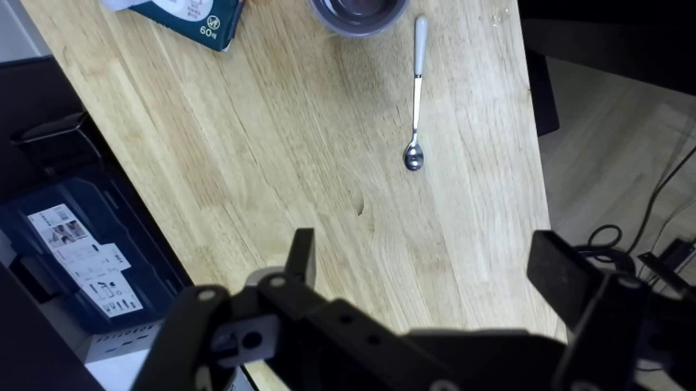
Compute the depth of the point at column 520, row 97 in camera coordinates. (Unit: millimeters) The camera is 463 millimeters from the point at column 520, row 97.
Tell me the distance from the viewpoint to the point at column 125, row 308. (Unit: millimeters) About 928 millimeters.
what depth is the point at column 259, row 253 at
(Unit: millimeters) I'd estimate 575 millimeters.
Depth estimate for the point at column 441, row 308, please. (Unit: millimeters) About 601 millimeters.
Give the depth of the point at column 493, row 42 relative to the camera. (Unit: millimeters) 440 millimeters.
At what distance from the camera does the point at column 445, row 144 appear in millimeters? Roughly 492 millimeters from the viewpoint.
distance from camera to the point at column 493, row 306 in millimeters? Maybe 594 millimeters.
I want to know how far the point at column 445, row 144 is from the point at column 520, row 97. (Unit: millimeters) Best guess: 99 millimeters.
